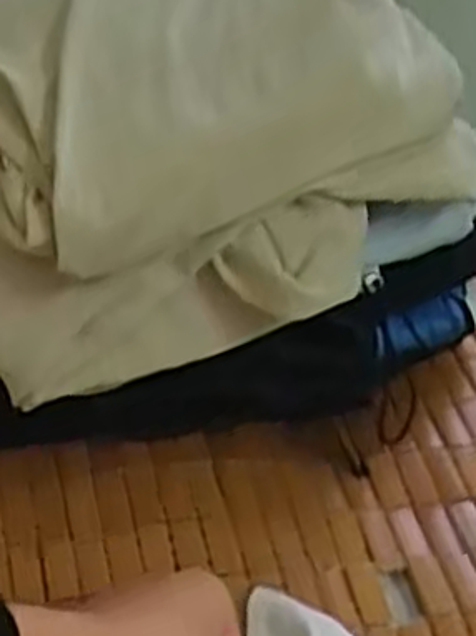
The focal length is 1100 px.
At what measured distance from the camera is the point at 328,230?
0.512 metres

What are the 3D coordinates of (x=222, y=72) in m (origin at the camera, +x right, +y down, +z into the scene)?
(-0.008, -0.108, 0.511)

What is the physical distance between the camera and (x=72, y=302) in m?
0.512

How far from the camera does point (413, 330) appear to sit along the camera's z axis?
0.630 m

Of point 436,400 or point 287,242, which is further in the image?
point 436,400

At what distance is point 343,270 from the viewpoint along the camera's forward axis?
1.696 feet

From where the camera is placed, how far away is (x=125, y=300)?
0.510m

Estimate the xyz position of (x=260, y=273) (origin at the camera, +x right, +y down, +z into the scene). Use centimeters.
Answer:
(1.0, -2.0, 51.6)

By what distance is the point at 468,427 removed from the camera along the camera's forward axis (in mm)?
623

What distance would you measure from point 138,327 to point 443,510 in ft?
0.627

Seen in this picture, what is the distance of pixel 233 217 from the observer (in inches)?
20.10

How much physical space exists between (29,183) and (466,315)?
0.277m

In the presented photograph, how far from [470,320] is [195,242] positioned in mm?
208

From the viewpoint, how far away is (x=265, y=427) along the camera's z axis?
23.76 inches

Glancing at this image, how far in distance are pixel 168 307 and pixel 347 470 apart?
143 mm

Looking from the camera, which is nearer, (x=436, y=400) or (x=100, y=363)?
(x=100, y=363)

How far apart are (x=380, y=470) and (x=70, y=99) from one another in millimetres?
251

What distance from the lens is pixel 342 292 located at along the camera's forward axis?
521 millimetres

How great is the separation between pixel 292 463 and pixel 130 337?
12.8 cm

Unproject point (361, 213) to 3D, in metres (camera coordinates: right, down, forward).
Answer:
(0.056, -0.047, 0.528)
